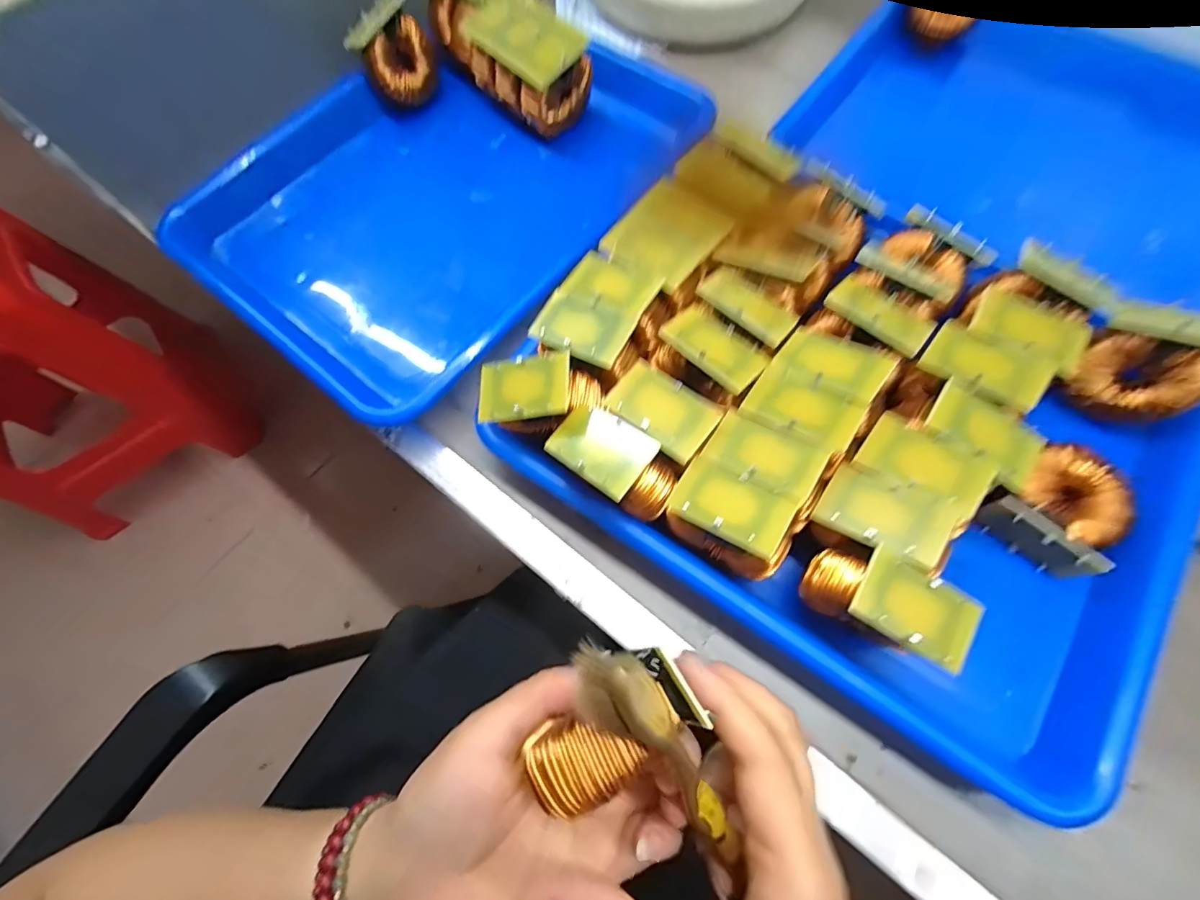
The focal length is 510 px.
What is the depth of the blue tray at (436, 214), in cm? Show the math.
Edges: (313, 383), (640, 61)
Actual size ~ 32.5 cm
Size in the image = sqrt((640 - 313)**2 + (383 - 61)**2) = 459 px
Depth = focal length * actual size / size in the image = 510 * 32.5 / 459 = 36.1 cm
